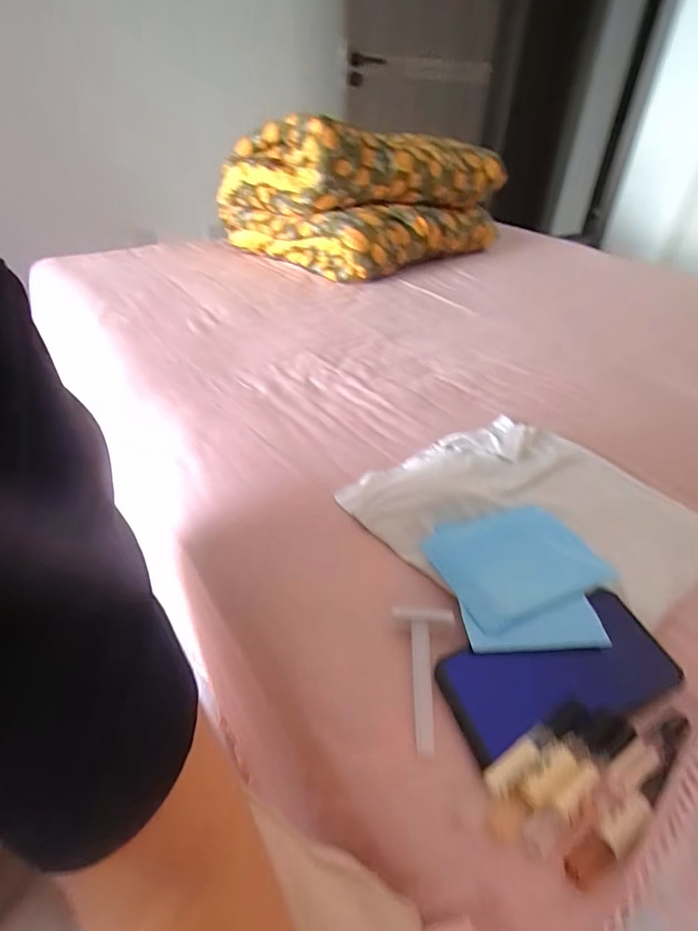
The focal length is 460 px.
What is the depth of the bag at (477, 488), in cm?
43.9
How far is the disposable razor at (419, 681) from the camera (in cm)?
31.8
